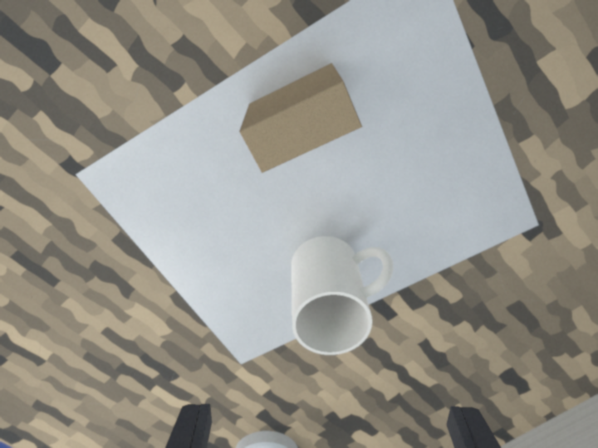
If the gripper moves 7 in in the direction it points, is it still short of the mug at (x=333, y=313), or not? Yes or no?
Yes.
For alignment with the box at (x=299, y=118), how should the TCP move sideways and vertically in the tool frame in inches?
left 0.3 / up 0.7
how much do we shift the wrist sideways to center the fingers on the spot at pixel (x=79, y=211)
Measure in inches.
left 9.2
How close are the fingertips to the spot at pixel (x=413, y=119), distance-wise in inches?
14.1
